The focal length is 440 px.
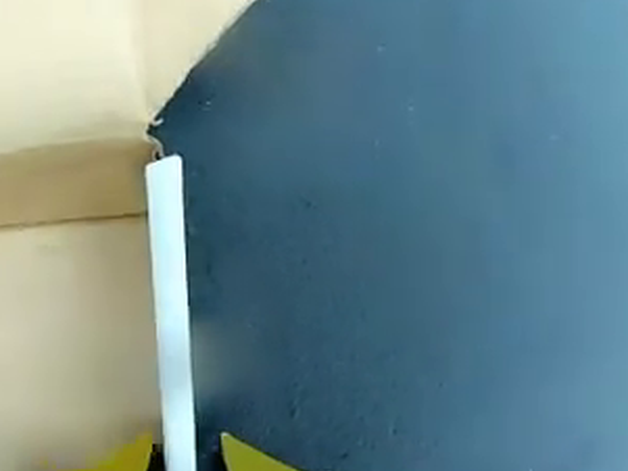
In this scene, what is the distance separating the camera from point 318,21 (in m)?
0.142

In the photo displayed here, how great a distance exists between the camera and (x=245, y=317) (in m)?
0.117

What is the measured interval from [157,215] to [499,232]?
0.407 feet

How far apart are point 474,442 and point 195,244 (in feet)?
0.383

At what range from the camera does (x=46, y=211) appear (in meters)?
0.091

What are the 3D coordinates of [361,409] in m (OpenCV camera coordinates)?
(0.016, 0.051, 0.124)

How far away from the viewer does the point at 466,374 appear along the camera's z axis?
0.455 ft

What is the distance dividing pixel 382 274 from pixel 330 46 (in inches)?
3.02

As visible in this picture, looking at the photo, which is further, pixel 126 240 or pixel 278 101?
pixel 278 101

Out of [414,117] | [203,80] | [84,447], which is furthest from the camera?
[414,117]

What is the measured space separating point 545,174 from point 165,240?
15.9cm

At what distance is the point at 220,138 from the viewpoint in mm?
123

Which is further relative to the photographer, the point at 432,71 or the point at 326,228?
the point at 432,71

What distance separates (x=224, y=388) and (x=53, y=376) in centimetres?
4.6

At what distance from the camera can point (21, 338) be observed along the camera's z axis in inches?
3.55

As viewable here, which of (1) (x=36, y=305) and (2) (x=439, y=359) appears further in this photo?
(2) (x=439, y=359)

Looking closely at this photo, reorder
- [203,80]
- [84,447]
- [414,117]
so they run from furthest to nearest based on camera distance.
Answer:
[414,117]
[203,80]
[84,447]

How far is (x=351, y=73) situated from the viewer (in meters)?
0.142

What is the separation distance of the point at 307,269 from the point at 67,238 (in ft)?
0.216

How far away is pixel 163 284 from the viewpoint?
0.243 feet

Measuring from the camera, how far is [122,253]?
0.101 m

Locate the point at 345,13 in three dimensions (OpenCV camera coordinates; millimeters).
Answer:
(16, -80, 147)

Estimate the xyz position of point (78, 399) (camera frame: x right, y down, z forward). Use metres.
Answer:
(-0.057, 0.041, 0.092)
